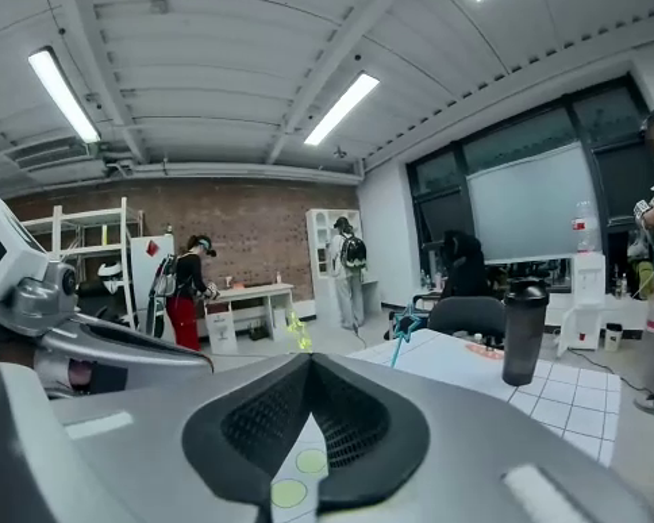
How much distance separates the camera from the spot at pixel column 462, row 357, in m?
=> approx. 0.459 meters
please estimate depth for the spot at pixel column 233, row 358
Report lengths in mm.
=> approx. 2141 millimeters
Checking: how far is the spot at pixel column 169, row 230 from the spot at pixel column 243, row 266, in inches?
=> approx. 47.1 inches
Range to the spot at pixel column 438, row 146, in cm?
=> approx. 266.3 centimeters
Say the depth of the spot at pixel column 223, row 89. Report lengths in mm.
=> approx. 1517 millimeters
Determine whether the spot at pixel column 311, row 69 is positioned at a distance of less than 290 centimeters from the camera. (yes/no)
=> yes
